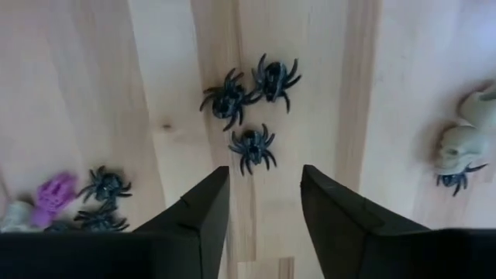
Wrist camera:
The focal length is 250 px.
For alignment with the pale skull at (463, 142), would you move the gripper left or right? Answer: Right.
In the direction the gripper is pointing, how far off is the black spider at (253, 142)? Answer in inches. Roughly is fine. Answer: Around 2 inches.
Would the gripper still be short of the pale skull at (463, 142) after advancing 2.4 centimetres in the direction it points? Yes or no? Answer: Yes.
